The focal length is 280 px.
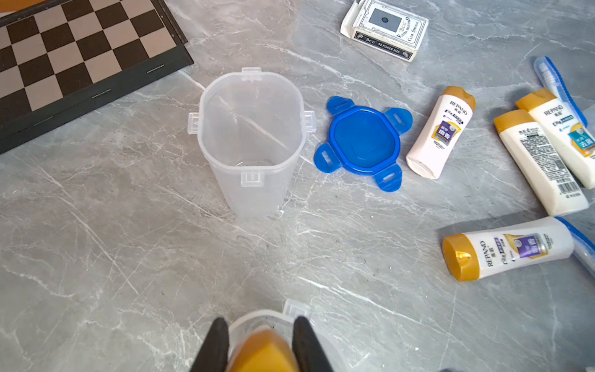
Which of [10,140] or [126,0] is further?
[126,0]

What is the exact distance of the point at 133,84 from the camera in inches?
13.04

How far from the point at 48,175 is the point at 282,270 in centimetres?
28.8

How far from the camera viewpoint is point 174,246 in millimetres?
289

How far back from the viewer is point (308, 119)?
20.3 centimetres

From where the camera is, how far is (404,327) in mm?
297

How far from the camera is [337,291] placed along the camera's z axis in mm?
298

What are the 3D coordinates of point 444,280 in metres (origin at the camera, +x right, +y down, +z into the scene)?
(0.148, 0.090, 0.317)

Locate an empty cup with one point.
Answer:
[250, 134]

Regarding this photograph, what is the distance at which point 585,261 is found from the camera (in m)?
0.335

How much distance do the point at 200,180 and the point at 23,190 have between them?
0.202 m

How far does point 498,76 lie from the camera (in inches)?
16.42

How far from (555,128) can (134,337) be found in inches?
19.98

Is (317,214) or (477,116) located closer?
(317,214)

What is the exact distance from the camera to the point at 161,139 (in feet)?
1.067

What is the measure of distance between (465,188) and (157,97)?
39.0 centimetres

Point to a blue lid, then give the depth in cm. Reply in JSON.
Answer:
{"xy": [361, 141], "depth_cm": 35.1}

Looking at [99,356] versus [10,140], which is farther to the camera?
[10,140]

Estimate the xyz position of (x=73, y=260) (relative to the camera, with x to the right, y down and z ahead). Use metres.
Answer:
(-0.235, 0.073, 0.270)
